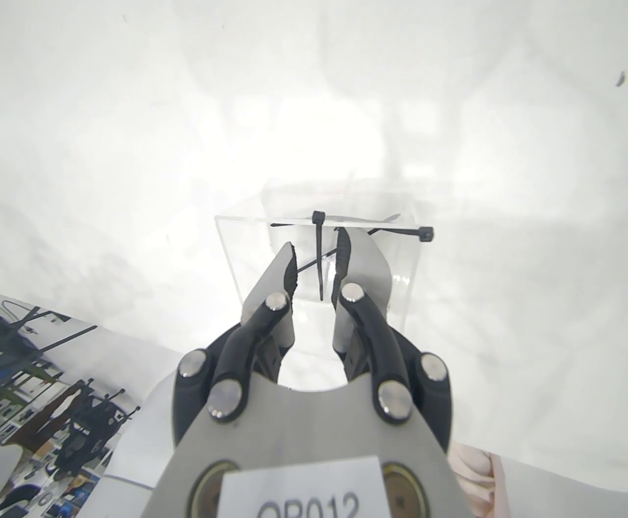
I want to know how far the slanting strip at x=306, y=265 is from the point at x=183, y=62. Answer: About 0.127 meters.
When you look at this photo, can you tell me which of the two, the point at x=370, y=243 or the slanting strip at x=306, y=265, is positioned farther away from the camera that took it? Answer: The slanting strip at x=306, y=265.
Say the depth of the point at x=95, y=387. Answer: About 3.241 meters.
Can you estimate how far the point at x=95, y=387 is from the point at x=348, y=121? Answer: About 5.204 meters.
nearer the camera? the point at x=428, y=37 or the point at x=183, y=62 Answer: The point at x=428, y=37.
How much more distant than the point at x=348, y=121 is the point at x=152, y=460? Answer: About 0.238 meters.
